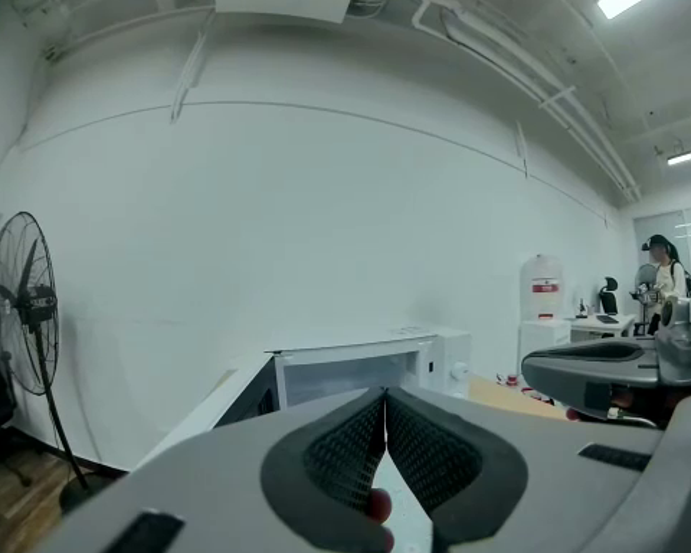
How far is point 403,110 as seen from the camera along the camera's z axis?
45.64 inches

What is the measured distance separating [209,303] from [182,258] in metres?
0.230

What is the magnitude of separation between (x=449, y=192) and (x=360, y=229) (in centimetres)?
64.2

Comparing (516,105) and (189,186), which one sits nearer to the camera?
(189,186)

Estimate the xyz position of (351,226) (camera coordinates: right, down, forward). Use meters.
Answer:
(0.028, -0.239, 1.035)

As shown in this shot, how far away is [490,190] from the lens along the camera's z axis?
127.1cm

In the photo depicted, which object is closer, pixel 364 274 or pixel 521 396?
pixel 521 396

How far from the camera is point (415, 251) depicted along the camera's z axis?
1.101 meters

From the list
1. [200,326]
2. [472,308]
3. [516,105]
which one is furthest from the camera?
[516,105]

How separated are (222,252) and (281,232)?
10.66 inches

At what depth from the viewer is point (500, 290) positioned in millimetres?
1232

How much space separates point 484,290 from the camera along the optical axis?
1197mm

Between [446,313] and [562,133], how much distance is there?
3.195m

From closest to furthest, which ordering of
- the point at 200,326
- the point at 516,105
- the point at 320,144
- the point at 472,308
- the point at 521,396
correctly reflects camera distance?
the point at 521,396 → the point at 200,326 → the point at 320,144 → the point at 472,308 → the point at 516,105

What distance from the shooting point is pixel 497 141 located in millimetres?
1350

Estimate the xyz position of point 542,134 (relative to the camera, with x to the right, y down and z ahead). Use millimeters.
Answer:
(2098, -1628, 1569)

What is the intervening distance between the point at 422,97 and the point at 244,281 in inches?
63.33

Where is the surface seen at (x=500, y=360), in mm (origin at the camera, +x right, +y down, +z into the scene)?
(1047, 586, 1200)

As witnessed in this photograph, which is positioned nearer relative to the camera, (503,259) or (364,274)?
(364,274)

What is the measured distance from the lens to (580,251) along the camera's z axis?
160.4 cm

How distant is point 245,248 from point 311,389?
0.647m

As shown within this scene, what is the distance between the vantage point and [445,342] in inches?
15.88

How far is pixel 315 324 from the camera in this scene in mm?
972
